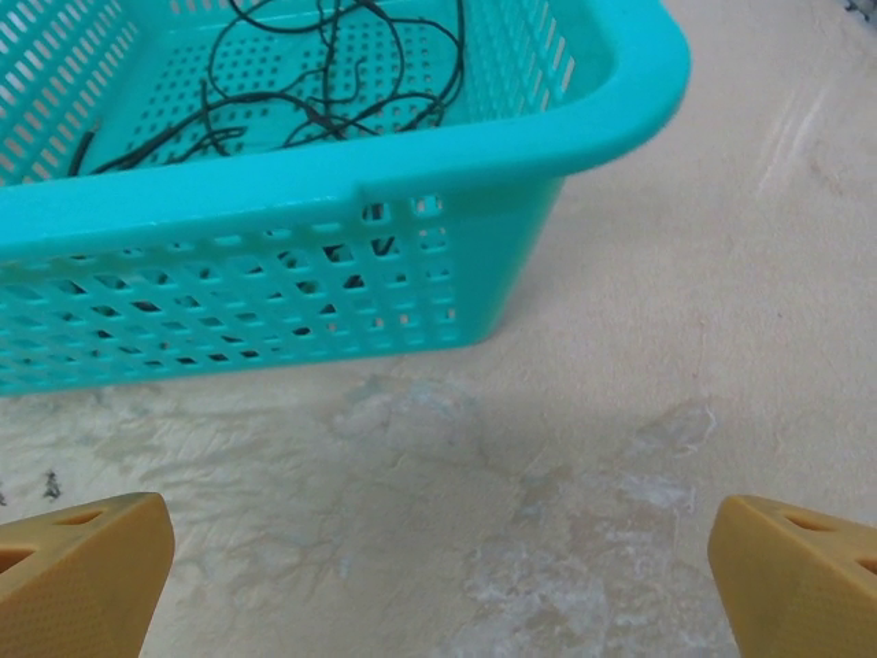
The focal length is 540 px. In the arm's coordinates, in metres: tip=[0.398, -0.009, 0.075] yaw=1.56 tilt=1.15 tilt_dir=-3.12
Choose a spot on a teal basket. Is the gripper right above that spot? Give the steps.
Teal basket: pixel (370, 246)
Where the gripper would land: (458, 603)
Error right in the image ≈ -0.015 m
Error up in the image ≈ 0.057 m
Image right, in the arm's axes = (cos(yaw), sin(yaw)) = (cos(1.56), sin(1.56)) = (0.011, 1.000)
Image up, in the arm's axes = (-sin(yaw), cos(yaw)) = (-1.000, 0.011)
Move = error right × image right + error up × image up = -0.015 × (0.011, 1.000) + 0.057 × (-1.000, 0.011) = (-0.057, -0.014) m
Goal = tip + move = (0.398, -0.009) + (-0.057, -0.014) = (0.341, -0.023) m
Distance to move = √((-0.057)² + (-0.014)²) = 0.059 m
Lined up (within 0.02 m)? 0.059 ≥ 0.02, so no
